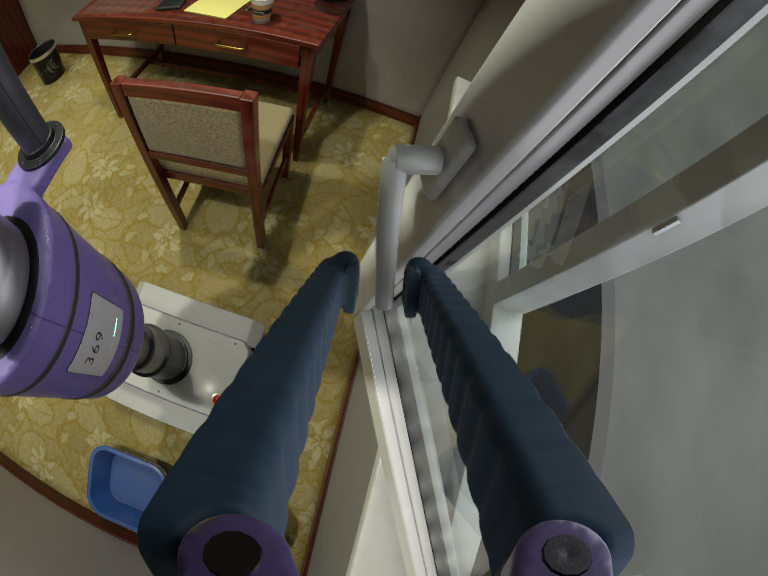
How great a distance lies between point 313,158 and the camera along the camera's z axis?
67.91 inches

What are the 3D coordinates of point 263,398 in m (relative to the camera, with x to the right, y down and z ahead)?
(-0.033, 0.030, 0.089)

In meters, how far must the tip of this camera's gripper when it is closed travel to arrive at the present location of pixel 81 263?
0.423

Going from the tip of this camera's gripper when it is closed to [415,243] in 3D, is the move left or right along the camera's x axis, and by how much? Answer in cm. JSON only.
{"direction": "right", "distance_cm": 3.1}

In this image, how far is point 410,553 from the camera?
446mm

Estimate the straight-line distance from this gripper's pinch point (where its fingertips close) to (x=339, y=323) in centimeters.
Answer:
124.3

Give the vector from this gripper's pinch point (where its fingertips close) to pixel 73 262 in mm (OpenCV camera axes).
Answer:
(-409, -29, 35)

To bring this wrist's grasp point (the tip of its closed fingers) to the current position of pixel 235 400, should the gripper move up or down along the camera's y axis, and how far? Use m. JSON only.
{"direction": "down", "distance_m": 0.035}

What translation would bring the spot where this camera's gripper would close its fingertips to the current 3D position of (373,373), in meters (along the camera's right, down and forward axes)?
(-0.013, 0.133, 0.215)

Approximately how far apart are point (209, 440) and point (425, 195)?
230 millimetres

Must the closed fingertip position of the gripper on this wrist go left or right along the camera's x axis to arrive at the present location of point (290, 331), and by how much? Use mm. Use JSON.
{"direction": "left", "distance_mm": 35}

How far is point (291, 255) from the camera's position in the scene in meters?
1.549

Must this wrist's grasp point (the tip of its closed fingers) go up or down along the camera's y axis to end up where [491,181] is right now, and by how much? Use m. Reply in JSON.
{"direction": "up", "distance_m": 0.064}

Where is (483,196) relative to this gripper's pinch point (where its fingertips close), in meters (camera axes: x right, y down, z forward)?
(0.071, -0.059, -0.072)

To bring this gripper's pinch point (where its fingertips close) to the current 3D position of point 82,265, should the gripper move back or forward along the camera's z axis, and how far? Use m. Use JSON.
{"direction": "forward", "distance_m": 0.061}

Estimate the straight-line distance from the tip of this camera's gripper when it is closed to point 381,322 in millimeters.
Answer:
247

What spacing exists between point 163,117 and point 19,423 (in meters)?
1.590

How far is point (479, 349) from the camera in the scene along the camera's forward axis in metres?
0.138

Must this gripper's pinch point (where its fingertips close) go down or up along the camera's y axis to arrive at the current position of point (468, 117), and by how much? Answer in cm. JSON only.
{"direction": "up", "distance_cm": 10.6}

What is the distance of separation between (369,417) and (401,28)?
166.9 cm
